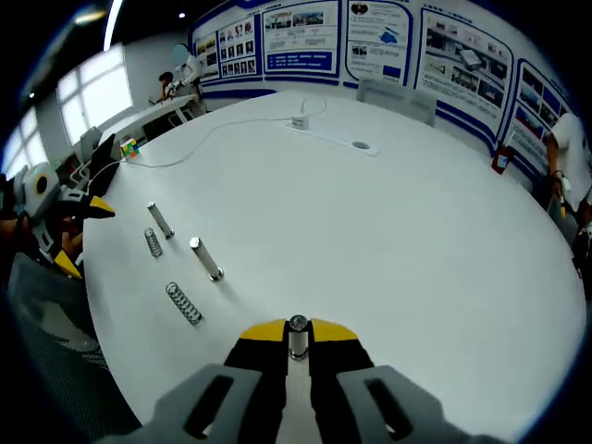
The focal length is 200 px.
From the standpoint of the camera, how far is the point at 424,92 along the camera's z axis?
0.665 m

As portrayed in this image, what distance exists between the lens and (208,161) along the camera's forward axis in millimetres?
360

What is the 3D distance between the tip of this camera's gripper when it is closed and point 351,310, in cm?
6.5

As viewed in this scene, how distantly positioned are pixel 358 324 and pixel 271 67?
297.1 cm

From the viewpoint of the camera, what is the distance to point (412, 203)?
274mm

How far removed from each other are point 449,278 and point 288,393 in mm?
218

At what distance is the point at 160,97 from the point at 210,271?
3.580 m

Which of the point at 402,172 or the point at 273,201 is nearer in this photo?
the point at 273,201

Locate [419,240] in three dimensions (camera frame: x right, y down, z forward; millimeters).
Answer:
(159, 17, 223)

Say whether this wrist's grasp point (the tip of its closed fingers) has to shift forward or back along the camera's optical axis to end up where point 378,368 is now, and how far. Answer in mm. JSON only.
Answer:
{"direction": "back", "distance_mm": 75}

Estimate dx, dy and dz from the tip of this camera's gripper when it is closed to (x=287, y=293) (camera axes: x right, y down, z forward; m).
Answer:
(-0.016, 0.002, 0.056)

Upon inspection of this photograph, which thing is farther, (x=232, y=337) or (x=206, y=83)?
(x=206, y=83)

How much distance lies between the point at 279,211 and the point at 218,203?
0.313 feet

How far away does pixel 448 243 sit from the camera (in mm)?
219

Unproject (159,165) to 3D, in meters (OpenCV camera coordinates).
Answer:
(-0.348, -0.157, 0.376)

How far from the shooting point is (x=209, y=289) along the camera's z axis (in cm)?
18.0

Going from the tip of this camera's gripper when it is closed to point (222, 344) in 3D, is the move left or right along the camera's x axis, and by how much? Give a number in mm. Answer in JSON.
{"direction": "left", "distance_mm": 74}

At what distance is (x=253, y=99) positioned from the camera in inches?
31.58

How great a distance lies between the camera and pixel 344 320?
0.532 feet

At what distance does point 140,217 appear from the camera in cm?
25.3

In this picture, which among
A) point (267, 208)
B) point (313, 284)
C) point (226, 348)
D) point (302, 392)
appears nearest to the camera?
point (302, 392)

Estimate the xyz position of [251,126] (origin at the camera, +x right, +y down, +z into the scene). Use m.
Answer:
(-0.139, -0.294, 0.496)

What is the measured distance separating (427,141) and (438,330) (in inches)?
23.53

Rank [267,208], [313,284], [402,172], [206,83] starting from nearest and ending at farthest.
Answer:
[313,284], [267,208], [402,172], [206,83]

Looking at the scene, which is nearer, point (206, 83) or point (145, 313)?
point (145, 313)

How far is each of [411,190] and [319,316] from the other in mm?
266

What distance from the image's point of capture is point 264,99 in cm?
78.3
